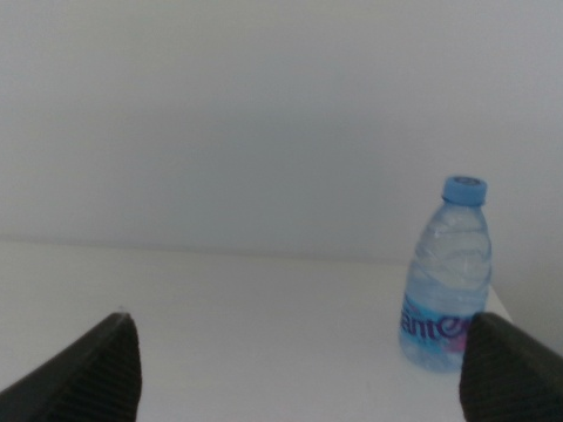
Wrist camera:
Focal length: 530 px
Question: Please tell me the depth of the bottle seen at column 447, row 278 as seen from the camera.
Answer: 42.2 cm

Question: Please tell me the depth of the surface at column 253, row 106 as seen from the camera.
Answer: 57.0 cm

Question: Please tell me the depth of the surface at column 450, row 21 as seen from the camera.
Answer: 53.4 cm

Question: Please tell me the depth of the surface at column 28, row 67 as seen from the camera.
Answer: 56.1 cm

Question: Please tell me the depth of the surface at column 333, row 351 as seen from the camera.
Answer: 47.0 cm

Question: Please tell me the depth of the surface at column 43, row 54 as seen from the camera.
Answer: 55.5 cm

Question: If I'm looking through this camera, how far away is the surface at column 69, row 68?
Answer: 56.0 cm

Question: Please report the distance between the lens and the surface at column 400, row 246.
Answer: 62.9 cm

